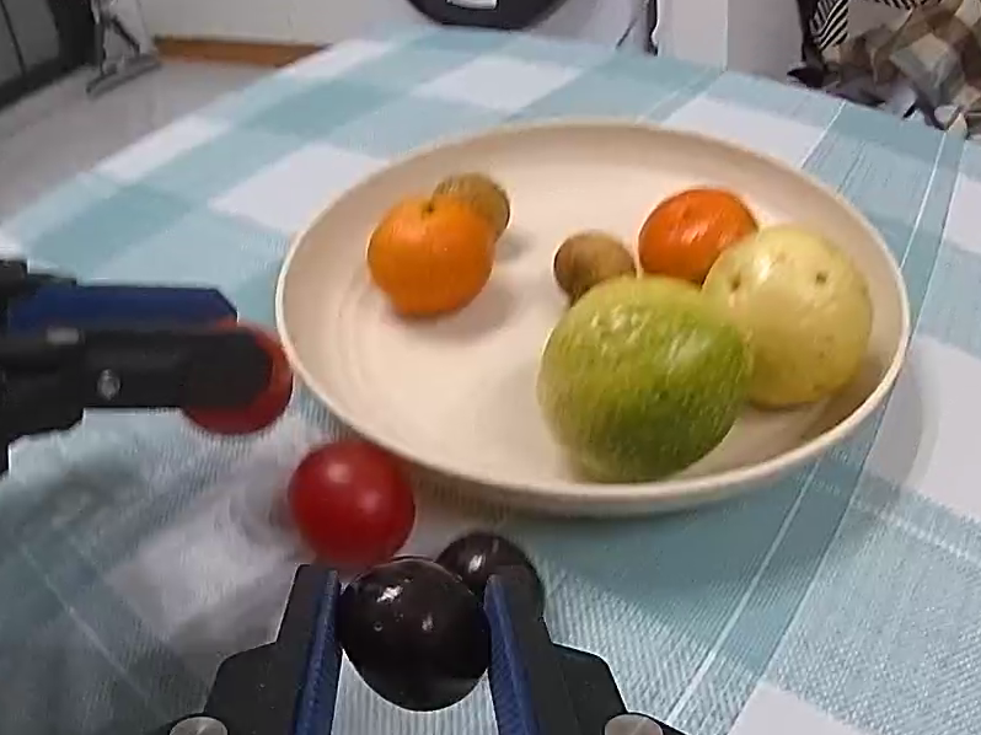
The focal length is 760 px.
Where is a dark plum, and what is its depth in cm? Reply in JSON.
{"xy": [413, 631], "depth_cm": 11.0}
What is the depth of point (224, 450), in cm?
22.3
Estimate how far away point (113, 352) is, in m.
0.148
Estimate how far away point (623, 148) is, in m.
0.286
